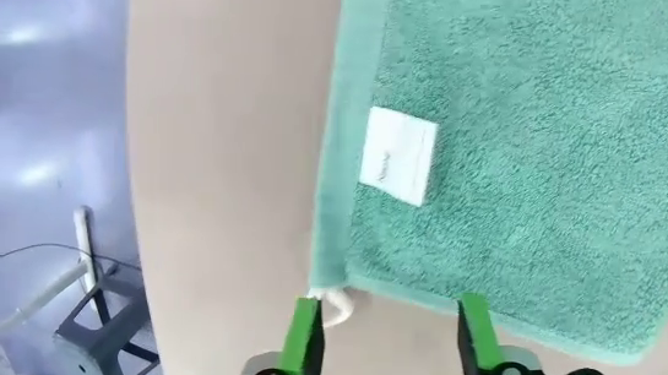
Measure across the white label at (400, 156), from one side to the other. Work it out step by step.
Real span ≈ 2.7 cm
Opposite edges: (363, 149), (430, 163)
Span in pixels = √((430 − 363)² + (163 − 149)²) = 68 px
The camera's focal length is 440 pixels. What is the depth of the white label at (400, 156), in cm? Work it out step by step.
Depth = focal length × real span / span in pixels = 440 × 2.7 / 68 = 17.5 cm
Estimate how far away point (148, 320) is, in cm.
134.3
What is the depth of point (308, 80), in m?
0.173
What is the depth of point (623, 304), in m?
0.171
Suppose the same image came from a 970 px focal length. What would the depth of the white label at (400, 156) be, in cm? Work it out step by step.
Depth = focal length × real span / span in pixels = 970 × 2.7 / 68 = 38.5 cm
